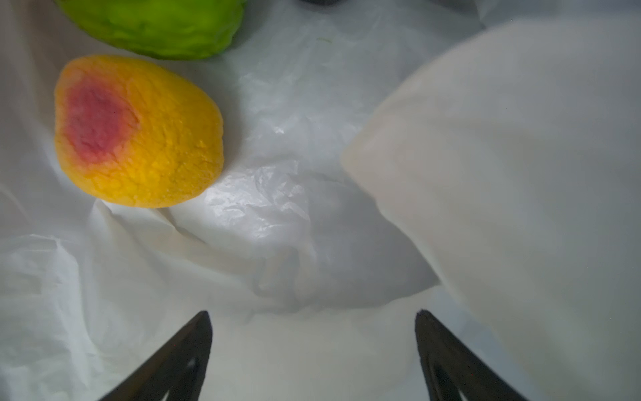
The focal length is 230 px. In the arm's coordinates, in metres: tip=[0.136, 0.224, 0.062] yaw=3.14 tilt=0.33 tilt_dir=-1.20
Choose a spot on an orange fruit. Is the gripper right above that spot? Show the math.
Orange fruit: at (139, 131)
Going straight down, the gripper lands at: (320, 265)
Gap right in the image ≈ -0.064 m
Gap up in the image ≈ 0.073 m
Image right, in the arm's axes = (cos(yaw), sin(yaw)) = (cos(3.14), sin(3.14)) = (-1.000, 0.002)
Image up, in the arm's axes = (-sin(yaw), cos(yaw)) = (-0.002, -1.000)
Move = gap right · image right + gap up · image up = -0.064 · (-1.000, 0.002) + 0.073 · (-0.002, -1.000) = (0.064, -0.073) m
Goal = tip + move = (0.136, 0.224) + (0.064, -0.073) = (0.200, 0.151) m
Distance to move = √(0.064² + (-0.073)²) = 0.097 m
Lined up (within 0.02 m)? 0.097 ≥ 0.02, so no
